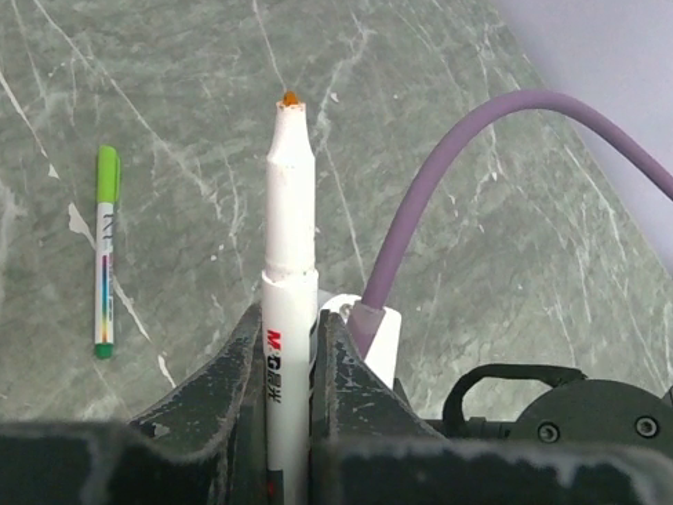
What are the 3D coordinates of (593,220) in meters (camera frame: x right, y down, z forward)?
(0.297, -0.038, 0.691)

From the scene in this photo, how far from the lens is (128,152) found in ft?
1.354

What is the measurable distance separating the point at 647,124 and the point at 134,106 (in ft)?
2.038

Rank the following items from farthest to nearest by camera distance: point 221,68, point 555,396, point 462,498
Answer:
1. point 221,68
2. point 555,396
3. point 462,498

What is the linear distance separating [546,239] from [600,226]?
10.7cm

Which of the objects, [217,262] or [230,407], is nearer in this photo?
[230,407]

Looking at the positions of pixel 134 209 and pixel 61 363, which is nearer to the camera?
pixel 61 363

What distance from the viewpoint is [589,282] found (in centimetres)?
64.1

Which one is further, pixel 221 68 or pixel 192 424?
pixel 221 68

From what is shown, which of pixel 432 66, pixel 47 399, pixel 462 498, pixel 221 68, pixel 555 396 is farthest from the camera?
pixel 432 66

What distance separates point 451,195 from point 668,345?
1.063 feet

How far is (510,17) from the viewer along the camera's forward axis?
0.813m

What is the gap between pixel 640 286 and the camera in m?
0.692

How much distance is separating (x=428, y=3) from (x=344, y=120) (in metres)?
0.244

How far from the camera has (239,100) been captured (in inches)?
19.00

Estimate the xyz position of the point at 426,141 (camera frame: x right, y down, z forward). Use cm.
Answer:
(8.8, -10.9, 58.7)

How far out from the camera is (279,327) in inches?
4.09

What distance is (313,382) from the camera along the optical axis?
9.4 centimetres

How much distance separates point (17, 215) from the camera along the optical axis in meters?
0.357

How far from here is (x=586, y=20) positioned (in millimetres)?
748

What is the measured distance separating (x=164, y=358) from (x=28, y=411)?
0.269 ft

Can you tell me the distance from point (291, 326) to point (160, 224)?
12.72 inches

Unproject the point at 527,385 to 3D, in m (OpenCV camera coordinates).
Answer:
(0.169, 0.118, 0.531)
